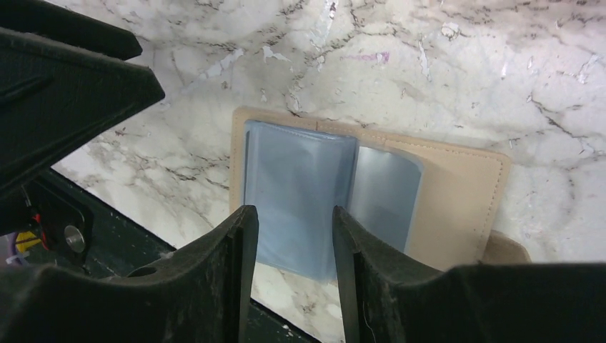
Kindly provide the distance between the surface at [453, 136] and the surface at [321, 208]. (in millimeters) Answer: 81 mm
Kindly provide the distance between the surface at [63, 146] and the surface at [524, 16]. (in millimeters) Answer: 195 mm
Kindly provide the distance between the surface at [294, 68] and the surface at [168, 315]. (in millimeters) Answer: 156 mm
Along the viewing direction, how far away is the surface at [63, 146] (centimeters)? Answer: 11.0 cm
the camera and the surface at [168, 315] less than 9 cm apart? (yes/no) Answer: yes
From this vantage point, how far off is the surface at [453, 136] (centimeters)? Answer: 15.8 cm
